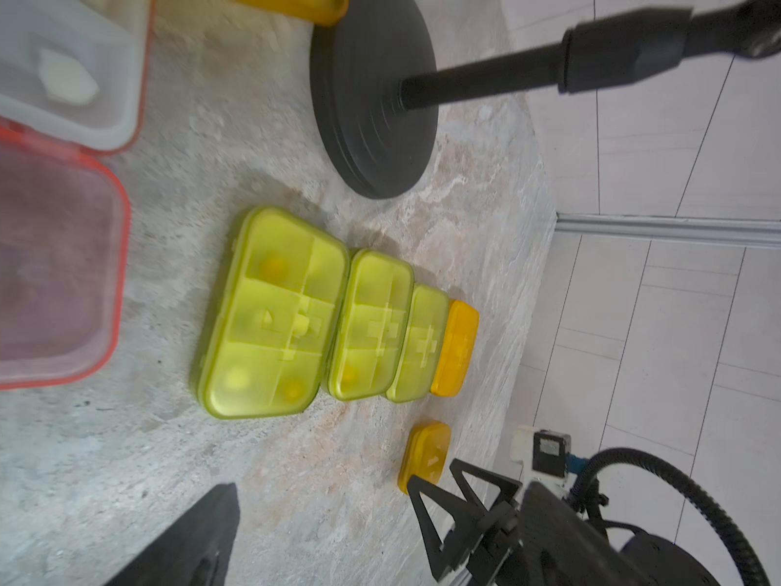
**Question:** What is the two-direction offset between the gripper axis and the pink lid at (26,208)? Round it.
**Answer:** Left: 4in, up: 3in

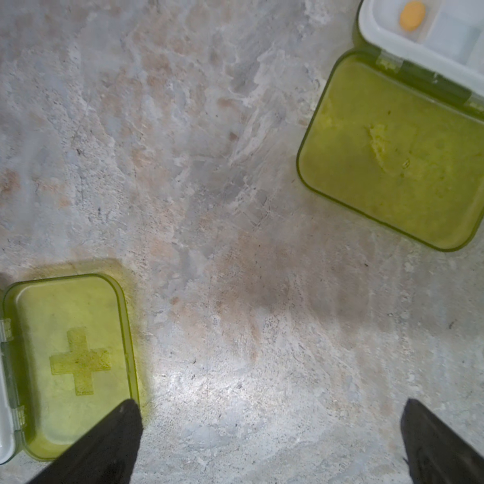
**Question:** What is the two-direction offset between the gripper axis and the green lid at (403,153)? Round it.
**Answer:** Right: 3in, up: 3in

